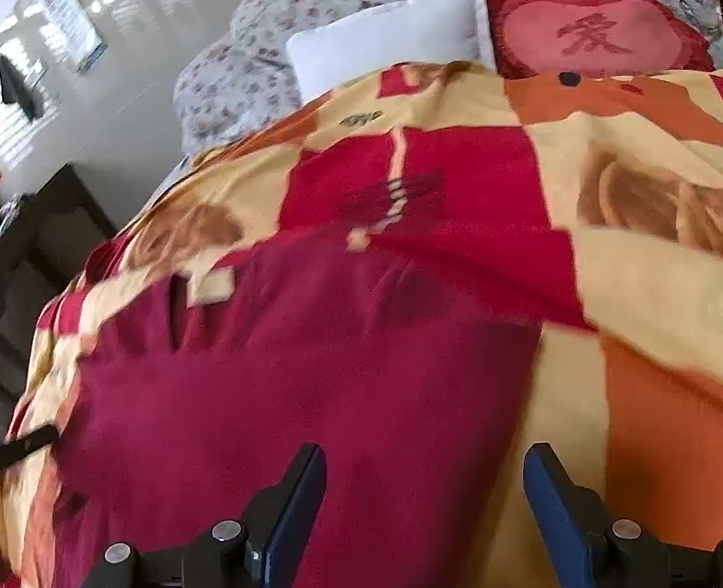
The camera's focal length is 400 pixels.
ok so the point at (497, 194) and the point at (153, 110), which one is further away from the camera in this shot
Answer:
The point at (153, 110)
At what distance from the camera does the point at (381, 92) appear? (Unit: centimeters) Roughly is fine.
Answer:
Roughly 46cm
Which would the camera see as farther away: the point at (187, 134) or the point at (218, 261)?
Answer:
The point at (187, 134)
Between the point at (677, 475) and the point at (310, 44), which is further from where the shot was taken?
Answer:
The point at (310, 44)
